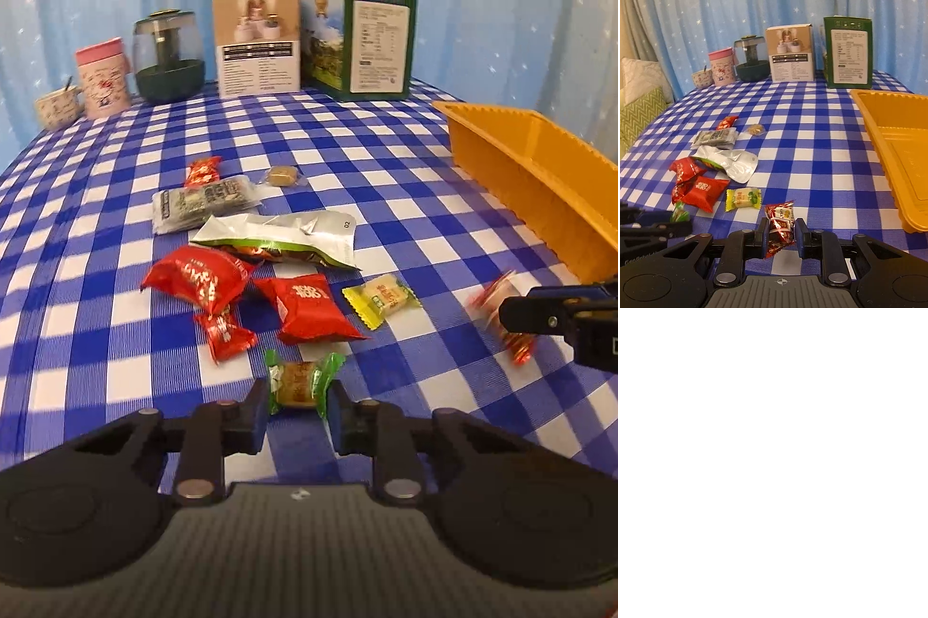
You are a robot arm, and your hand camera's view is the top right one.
The yellow snack at column 743, row 199 less wide than 1 centimeter? Yes or no?
No.
How long is the yellow snack at column 743, row 199 physically?
4.5 centimeters.
Report the point-to-point distance between the yellow snack at column 743, row 199 and the silver pouch at column 731, row 164.
6.6 centimeters.
